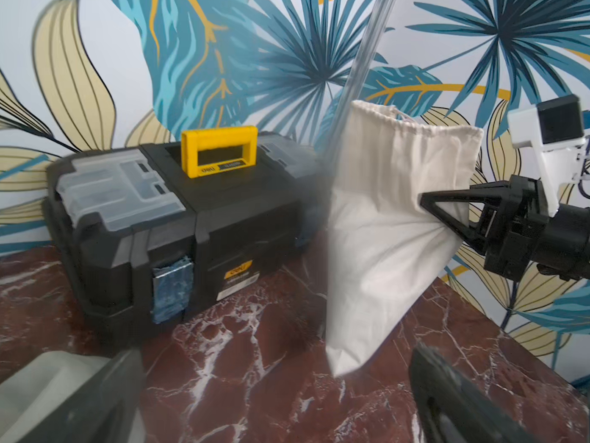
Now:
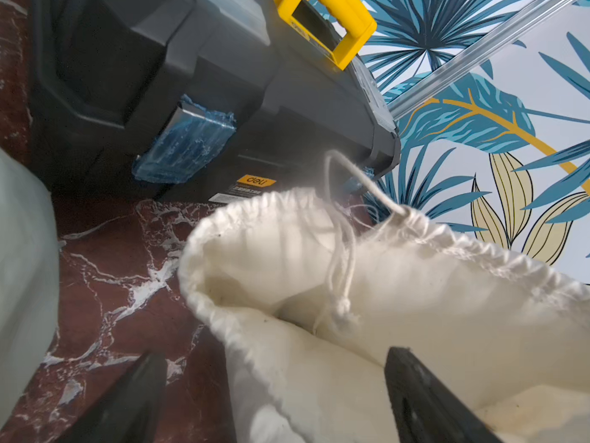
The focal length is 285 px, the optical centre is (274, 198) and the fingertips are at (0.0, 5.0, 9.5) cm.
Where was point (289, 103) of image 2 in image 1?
[213, 227]
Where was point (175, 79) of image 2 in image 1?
[142, 269]
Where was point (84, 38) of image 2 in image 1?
[94, 282]
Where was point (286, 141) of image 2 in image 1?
[232, 241]
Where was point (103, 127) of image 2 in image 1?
[123, 313]
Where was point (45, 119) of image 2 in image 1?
[96, 327]
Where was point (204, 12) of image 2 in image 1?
[140, 230]
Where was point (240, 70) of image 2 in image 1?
[174, 237]
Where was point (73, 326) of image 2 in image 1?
[163, 432]
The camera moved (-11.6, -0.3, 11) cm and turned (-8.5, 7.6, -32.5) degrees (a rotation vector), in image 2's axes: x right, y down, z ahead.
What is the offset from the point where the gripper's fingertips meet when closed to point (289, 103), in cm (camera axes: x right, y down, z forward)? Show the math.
In image 1: (213, 227)
Lens distortion: small
With the camera's turn undone = (213, 227) rotated by (8.5, -7.6, 32.5) degrees = (179, 137)
Shift in x = 179 - 289 = -110 px
Pixels from centre = 179 - 274 = -95 px
Depth = (focal length · move right - pixels from centre · move ahead) / shift = (285 · (-11.6) - (-95) · 11) / (-110) = (-3306 - (-1045)) / (-110) = -2261 / (-110) = 20.6 cm
Right of the camera ≈ 1.0 cm
Down from the camera ≈ -6.5 cm
From the fingertips = (right, down, depth) - fingertips = (1.0, -6.5, 20.6) - (0.0, 5.0, 9.5) = (1.0, -11.5, 11.1) cm
Between the fingers? no
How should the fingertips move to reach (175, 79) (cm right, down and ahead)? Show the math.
In image 1: (142, 269)
Lens distortion: small
With the camera's turn undone = (142, 269) rotated by (8.5, -7.6, 32.5) degrees = (88, 133)
Shift in x = 88 - 175 = -87 px
Pixels from centre = 88 - 274 = -186 px
Depth = (focal length · move right - pixels from centre · move ahead) / shift = (285 · (-11.6) - (-186) · 11) / (-87) = (-3306 - (-2046)) / (-87) = -1260 / (-87) = 14.5 cm
Right of the camera ≈ -5.0 cm
Down from the camera ≈ -5.7 cm
From the fingertips = (right, down, depth) - fingertips = (-5.0, -5.7, 14.5) - (0.0, 5.0, 9.5) = (-5.0, -10.7, 5.0) cm
Between the fingers? no
